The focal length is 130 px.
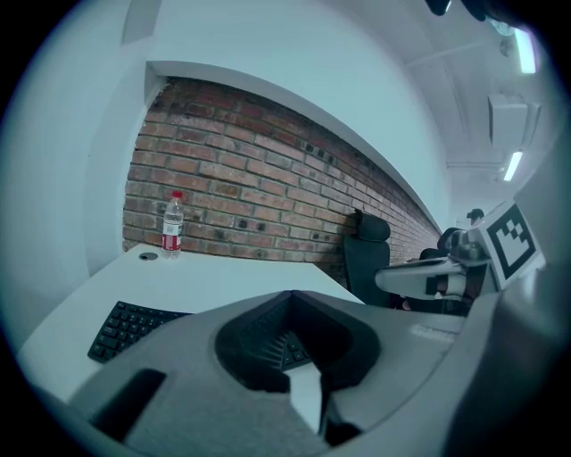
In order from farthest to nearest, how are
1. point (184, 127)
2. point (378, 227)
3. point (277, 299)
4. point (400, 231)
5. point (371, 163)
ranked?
1. point (400, 231)
2. point (371, 163)
3. point (378, 227)
4. point (184, 127)
5. point (277, 299)

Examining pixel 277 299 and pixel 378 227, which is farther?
pixel 378 227

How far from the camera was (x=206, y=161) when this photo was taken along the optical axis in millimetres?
430

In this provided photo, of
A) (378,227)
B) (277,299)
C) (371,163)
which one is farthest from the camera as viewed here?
(371,163)

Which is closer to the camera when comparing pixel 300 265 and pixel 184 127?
pixel 184 127

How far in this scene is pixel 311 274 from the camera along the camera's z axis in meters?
0.56

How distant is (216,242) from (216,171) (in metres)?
0.28

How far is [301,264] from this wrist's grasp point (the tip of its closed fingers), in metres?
0.56

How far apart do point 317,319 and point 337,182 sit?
0.72m

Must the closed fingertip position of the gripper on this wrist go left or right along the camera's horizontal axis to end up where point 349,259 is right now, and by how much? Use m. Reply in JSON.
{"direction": "right", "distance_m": 0.276}

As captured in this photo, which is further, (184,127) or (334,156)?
(334,156)

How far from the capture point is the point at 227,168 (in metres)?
0.47

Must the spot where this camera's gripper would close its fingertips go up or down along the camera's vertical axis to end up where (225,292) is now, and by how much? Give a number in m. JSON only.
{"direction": "down", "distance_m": 0.119}

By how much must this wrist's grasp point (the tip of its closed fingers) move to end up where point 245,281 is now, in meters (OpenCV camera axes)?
(-0.141, 0.117, 0.288)

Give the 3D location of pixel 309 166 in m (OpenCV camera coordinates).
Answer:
(0.099, -0.289, 0.600)

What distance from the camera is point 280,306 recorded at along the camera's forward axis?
0.09m

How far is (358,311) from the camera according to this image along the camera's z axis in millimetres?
65

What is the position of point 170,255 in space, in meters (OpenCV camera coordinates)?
(-0.393, 0.095, 0.363)

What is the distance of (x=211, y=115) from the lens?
1.289 feet

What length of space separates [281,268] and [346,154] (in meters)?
0.70

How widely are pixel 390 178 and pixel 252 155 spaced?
104.2 centimetres

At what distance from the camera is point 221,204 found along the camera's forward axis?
19.07 inches

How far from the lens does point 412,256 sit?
1466 millimetres

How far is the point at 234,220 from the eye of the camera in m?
0.51

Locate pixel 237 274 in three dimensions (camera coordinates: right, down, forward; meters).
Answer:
(-0.169, 0.158, 0.424)

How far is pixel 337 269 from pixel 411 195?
1.03 metres

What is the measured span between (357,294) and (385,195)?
2.587ft
